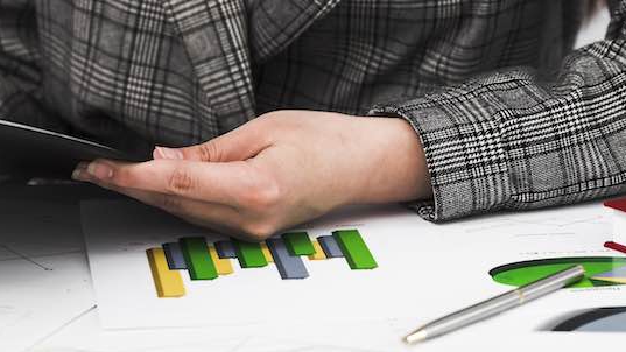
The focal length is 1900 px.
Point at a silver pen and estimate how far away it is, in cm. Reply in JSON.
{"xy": [494, 305], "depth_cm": 107.0}
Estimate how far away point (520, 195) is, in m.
1.30
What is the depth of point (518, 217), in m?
1.31
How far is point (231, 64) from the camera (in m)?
1.40
